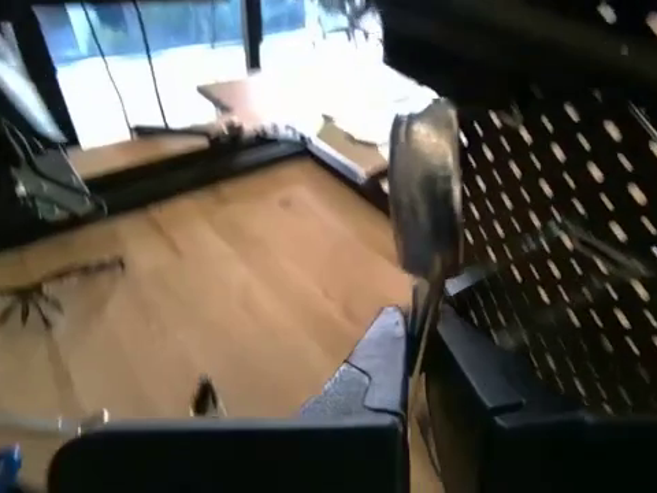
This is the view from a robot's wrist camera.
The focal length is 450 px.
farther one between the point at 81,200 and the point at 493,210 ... point at 81,200
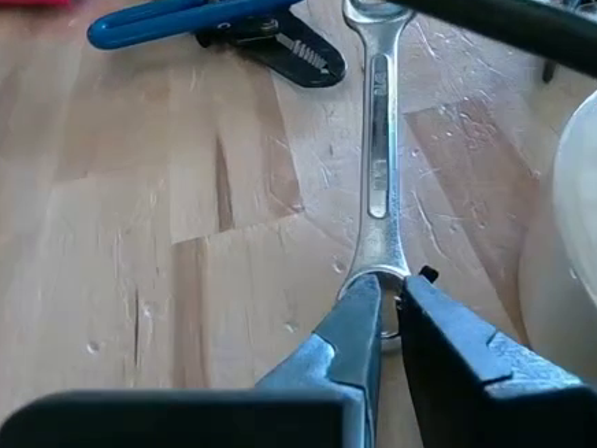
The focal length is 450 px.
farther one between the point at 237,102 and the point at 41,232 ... point at 237,102
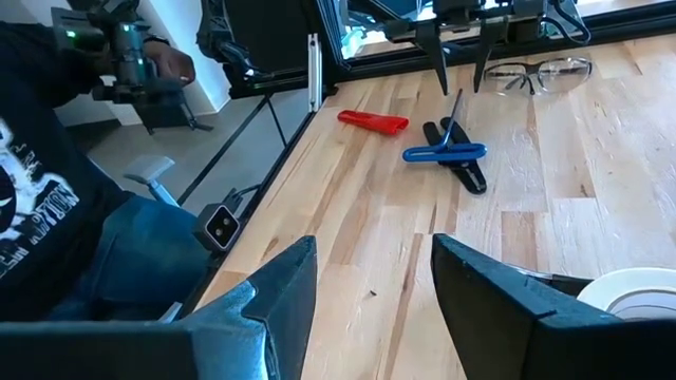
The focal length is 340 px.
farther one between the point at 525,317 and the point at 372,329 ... point at 372,329
